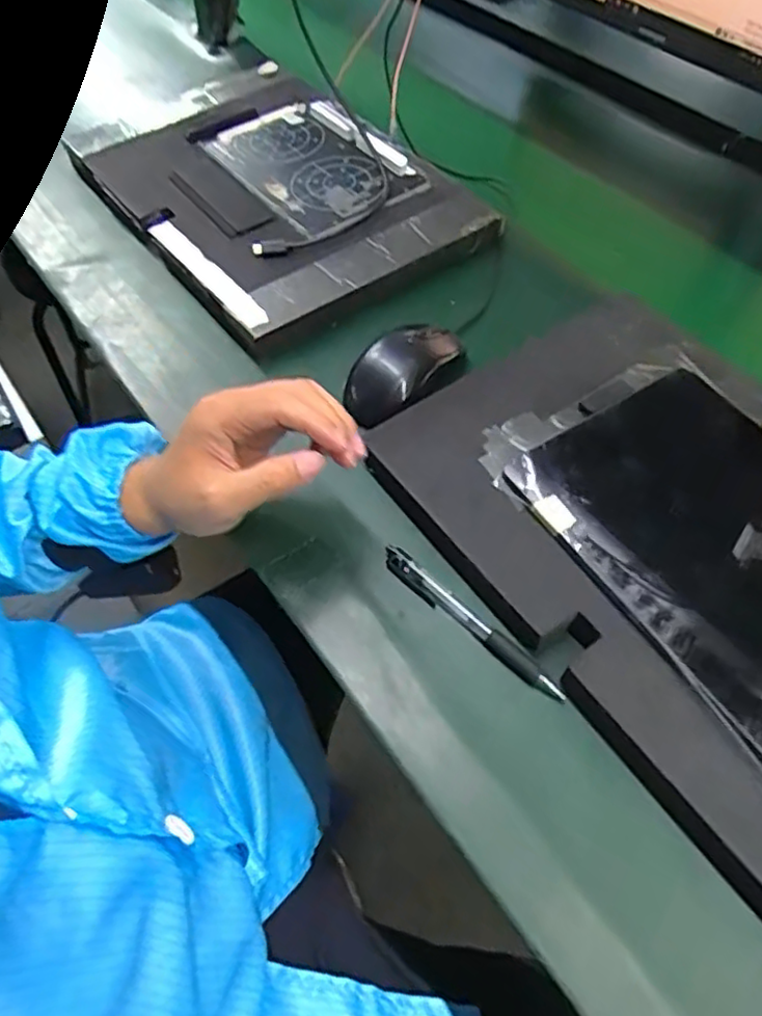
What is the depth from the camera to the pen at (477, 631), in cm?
41.2
